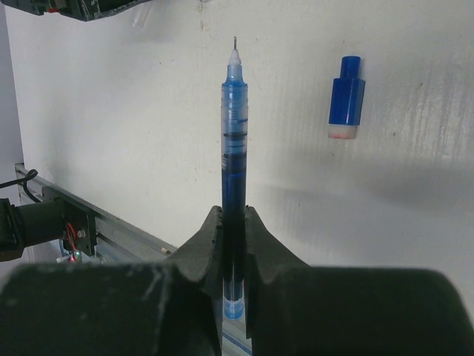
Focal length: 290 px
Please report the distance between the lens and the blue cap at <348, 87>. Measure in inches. 6 in
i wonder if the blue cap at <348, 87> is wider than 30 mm nope
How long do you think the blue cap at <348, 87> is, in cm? 3 cm
